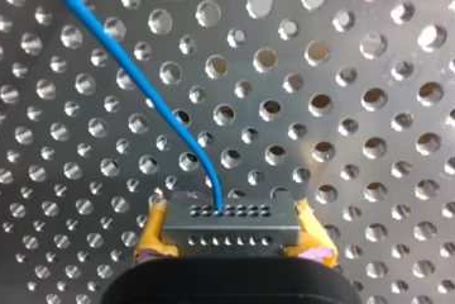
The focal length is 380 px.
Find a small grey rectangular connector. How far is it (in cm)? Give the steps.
Position in the image: (249, 231)
Edge pixels: (163, 224), (298, 226)
Apparent span = √((298 − 163)² + (226 − 224)²) = 135 px
Actual span ≈ 4.1 cm
Depth = focal length × actual span / apparent span = 380 × 4.1 / 135 = 11.5 cm
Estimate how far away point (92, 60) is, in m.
0.164
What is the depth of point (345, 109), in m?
0.153
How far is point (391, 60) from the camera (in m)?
0.143
